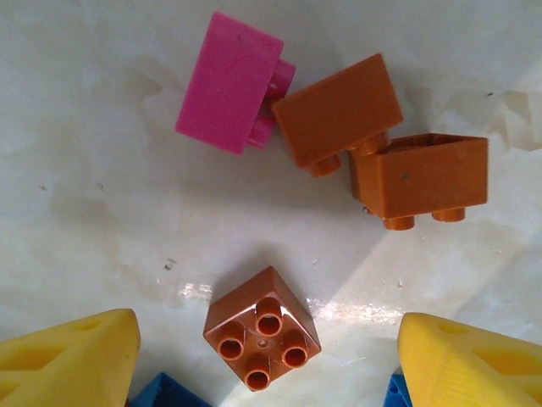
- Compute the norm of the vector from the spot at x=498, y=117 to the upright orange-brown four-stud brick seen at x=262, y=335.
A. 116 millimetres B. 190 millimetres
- A
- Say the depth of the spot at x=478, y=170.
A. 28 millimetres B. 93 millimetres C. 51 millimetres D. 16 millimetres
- B
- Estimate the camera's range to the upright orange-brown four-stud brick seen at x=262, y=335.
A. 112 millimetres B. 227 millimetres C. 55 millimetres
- A
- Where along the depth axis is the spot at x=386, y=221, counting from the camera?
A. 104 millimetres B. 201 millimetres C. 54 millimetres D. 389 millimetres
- A
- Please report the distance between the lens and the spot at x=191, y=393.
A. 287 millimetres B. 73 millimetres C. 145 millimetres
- C
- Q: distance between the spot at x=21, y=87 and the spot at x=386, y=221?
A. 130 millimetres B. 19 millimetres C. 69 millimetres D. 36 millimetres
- A
